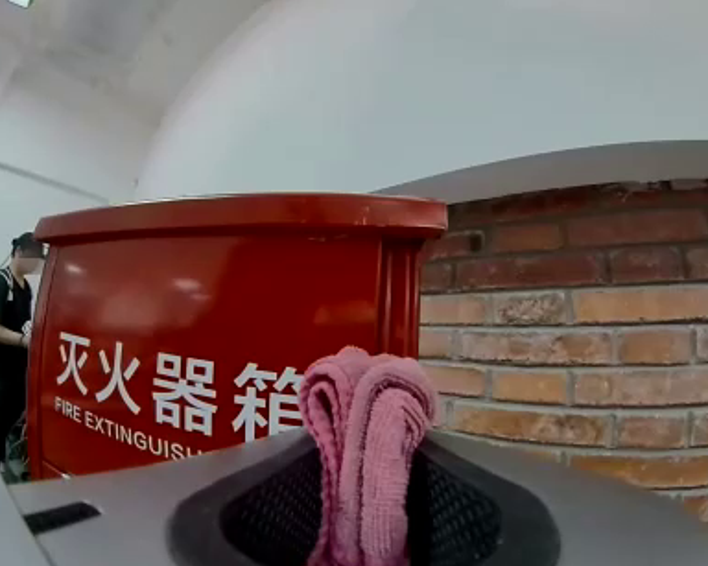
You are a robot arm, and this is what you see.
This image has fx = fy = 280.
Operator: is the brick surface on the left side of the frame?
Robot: No, it's on the right.
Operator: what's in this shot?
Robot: A folded pink cloth is at the gripper in front of a red box with white Chinese and English lettering, with a brick wall on the right and a person at the left edge.
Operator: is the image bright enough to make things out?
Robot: Yes, well lit, slightly soft.
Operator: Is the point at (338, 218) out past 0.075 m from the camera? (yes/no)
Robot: yes
